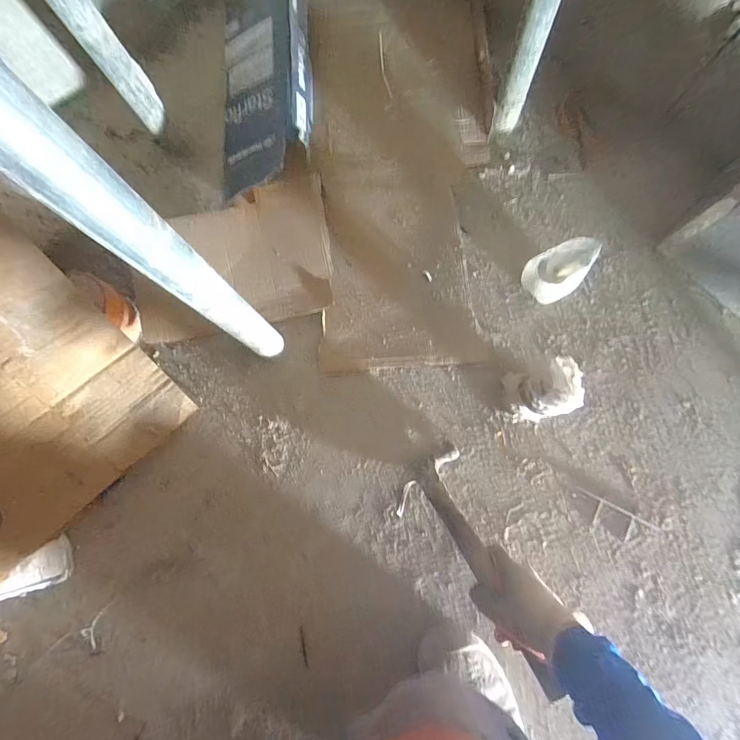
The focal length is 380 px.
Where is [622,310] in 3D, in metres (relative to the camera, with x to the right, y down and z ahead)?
(0.432, -0.101, 0.652)

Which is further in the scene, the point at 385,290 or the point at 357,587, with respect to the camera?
the point at 385,290

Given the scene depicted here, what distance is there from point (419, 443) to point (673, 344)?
0.453 m

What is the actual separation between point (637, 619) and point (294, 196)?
854 millimetres

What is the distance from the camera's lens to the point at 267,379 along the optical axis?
645 millimetres

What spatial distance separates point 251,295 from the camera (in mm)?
657

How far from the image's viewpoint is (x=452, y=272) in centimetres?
66.7

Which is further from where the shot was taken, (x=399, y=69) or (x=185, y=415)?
(x=399, y=69)

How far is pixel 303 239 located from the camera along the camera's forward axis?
0.657 meters

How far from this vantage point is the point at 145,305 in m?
0.652

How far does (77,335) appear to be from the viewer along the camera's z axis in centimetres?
56.4

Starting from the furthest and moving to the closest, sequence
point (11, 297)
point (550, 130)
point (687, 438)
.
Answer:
point (550, 130), point (687, 438), point (11, 297)

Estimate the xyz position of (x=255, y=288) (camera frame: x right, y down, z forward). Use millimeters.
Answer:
(-198, -140, 658)

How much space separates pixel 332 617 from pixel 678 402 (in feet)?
2.117

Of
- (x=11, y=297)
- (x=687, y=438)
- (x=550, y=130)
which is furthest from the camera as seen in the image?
(x=550, y=130)

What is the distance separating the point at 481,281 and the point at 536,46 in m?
0.352

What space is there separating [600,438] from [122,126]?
103.4 cm

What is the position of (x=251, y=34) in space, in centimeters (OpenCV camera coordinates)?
(-22.4, -63.5, 72.4)

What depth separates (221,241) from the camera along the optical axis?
2.148 feet

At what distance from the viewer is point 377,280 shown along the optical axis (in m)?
0.671

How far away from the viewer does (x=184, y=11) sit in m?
0.766

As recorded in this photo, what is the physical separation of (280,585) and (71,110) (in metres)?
0.961

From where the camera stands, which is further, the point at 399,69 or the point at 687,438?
the point at 399,69
